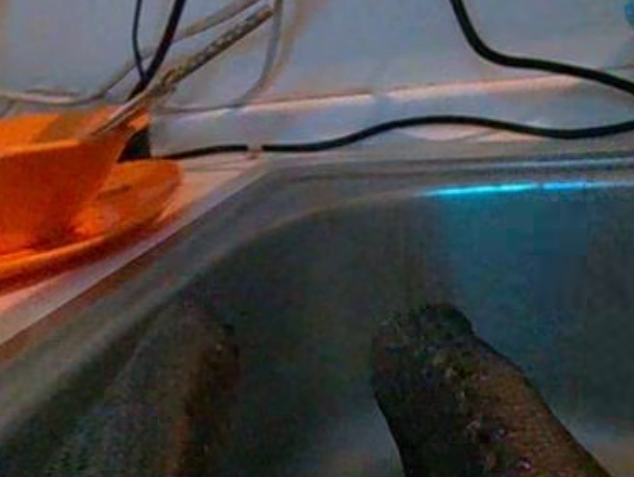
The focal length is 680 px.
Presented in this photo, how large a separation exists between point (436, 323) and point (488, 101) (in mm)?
357

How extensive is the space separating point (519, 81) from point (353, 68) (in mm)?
105

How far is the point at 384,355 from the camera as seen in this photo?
98mm

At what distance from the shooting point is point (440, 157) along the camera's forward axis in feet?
1.355

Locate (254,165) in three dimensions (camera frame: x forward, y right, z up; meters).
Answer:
(0.458, -0.043, 0.049)

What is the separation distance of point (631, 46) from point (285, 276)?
0.231 metres

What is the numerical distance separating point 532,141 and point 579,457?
0.368m

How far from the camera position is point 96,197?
0.381 meters

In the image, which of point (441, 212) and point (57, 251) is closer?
point (57, 251)

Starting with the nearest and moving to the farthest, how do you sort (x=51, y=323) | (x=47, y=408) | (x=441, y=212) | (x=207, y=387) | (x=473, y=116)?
(x=207, y=387)
(x=47, y=408)
(x=51, y=323)
(x=441, y=212)
(x=473, y=116)

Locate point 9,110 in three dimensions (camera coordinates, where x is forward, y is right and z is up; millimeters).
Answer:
(569, -267, 112)

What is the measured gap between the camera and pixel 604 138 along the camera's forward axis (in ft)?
1.307

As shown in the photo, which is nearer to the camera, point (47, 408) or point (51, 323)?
point (47, 408)

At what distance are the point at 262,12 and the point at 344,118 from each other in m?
0.133

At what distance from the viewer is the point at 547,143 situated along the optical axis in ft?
1.345

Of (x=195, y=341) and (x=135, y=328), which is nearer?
(x=195, y=341)

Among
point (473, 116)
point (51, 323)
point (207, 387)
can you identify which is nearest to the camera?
point (207, 387)

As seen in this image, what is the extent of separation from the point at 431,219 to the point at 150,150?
261 mm

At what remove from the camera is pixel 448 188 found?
14.62 inches

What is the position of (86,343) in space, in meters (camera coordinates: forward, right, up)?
(0.244, -0.086, -0.039)

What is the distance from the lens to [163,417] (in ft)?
0.224

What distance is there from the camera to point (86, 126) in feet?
1.371

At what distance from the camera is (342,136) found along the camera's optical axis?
0.471m
